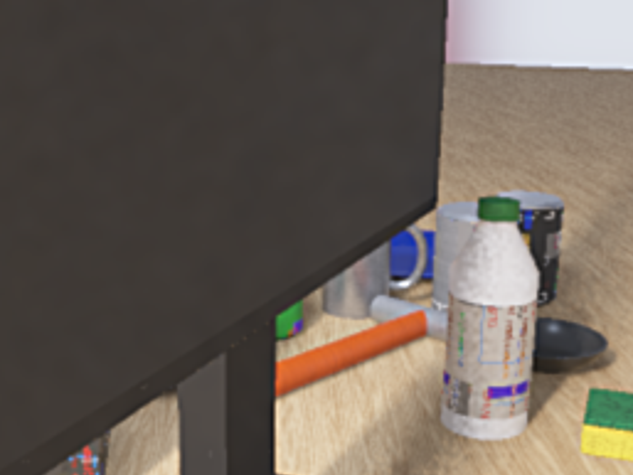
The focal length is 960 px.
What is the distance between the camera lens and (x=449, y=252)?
2.955 ft

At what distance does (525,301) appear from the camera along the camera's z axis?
65.7 cm

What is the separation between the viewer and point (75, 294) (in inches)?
12.27

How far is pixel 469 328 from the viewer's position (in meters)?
0.662

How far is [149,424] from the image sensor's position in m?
0.696

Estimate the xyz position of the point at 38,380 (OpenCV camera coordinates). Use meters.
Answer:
(-0.084, 0.044, 0.299)

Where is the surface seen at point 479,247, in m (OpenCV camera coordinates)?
(0.113, 0.007, 0.659)

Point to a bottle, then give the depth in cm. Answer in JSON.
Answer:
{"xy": [491, 328], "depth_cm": 65.5}

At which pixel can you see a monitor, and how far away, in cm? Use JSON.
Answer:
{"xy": [16, 158], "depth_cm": 27.9}

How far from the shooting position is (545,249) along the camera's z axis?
0.960 meters

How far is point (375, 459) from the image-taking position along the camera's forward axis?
2.116 feet

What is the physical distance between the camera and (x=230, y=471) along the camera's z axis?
45.6cm
